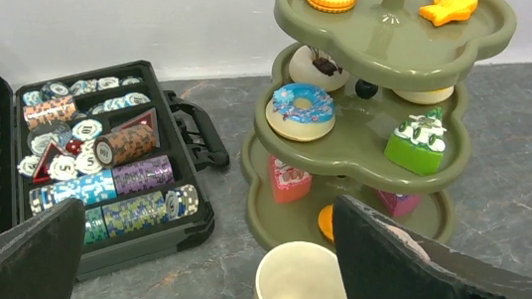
Horizontal direction for moving the green cake to the yellow mug? (left/right)
A) left B) right
=> A
Where is the blue donut relative to the green cake in the image, left or right?
A) left B) right
=> A
Select up or down. In the frame, which way is the green cake from the blue donut?
A) down B) up
=> A
Does the green cake span more than 2 cm in width?
A) No B) Yes
=> B
Does the blue donut span more than 4 cm in width?
A) No B) Yes
=> B
quick one: in the image, would the yellow mug go down or up to get to the blue donut?
A) down B) up
=> B
